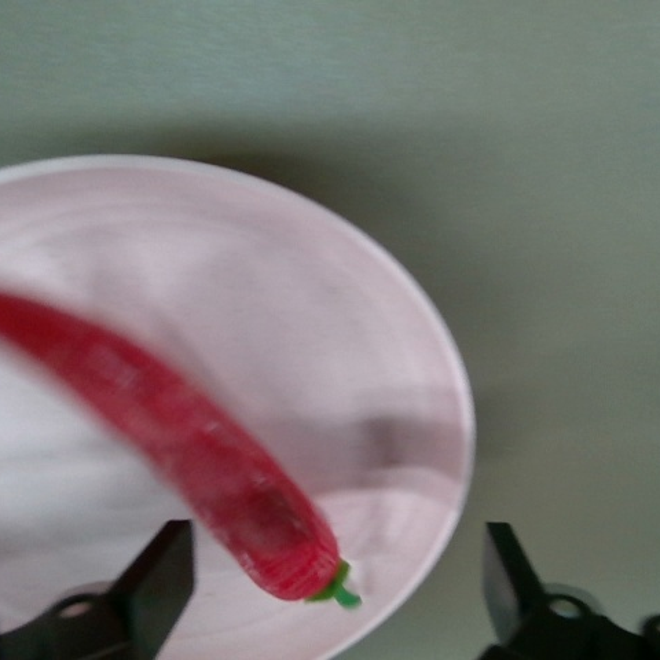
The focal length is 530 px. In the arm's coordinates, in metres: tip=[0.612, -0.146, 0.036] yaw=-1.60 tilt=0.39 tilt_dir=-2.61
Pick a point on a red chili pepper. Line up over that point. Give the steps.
Red chili pepper: pixel (191, 426)
Where the gripper would land: (325, 471)
Offset right in the picture ≈ -0.039 m
Offset up in the picture ≈ 0.039 m
Picture right, in the arm's axes = (cos(yaw), sin(yaw)) = (cos(-1.60), sin(-1.60)) = (-0.029, -1.000)
Picture up, in the arm's axes = (-sin(yaw), cos(yaw)) = (1.000, -0.029)
Move = offset right · picture right + offset up · picture up = -0.039 · (-0.029, -1.000) + 0.039 · (1.000, -0.029) = (0.040, 0.038) m
New position = tip + move = (0.612, -0.146) + (0.040, 0.038) = (0.652, -0.108) m
Length of the move = √(0.040² + 0.038²) = 0.055 m
Lined up before moving (within 0.02 m)? 0.055 ≥ 0.02, so no
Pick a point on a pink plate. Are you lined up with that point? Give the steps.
Pink plate: pixel (343, 303)
Where the gripper would land: (325, 471)
Offset right in the picture ≈ 0.008 m
Offset up in the picture ≈ 0.065 m
Picture right, in the arm's axes = (cos(yaw), sin(yaw)) = (cos(-1.60), sin(-1.60)) = (-0.029, -1.000)
Picture up, in the arm's axes = (-sin(yaw), cos(yaw)) = (1.000, -0.029)
Move = offset right · picture right + offset up · picture up = 0.008 · (-0.029, -1.000) + 0.065 · (1.000, -0.029) = (0.065, -0.010) m
New position = tip + move = (0.612, -0.146) + (0.065, -0.010) = (0.677, -0.156) m
Length of the move = √(0.065² + (-0.010)²) = 0.066 m
Lined up (within 0.02 m)? 0.066 ≥ 0.02, so no
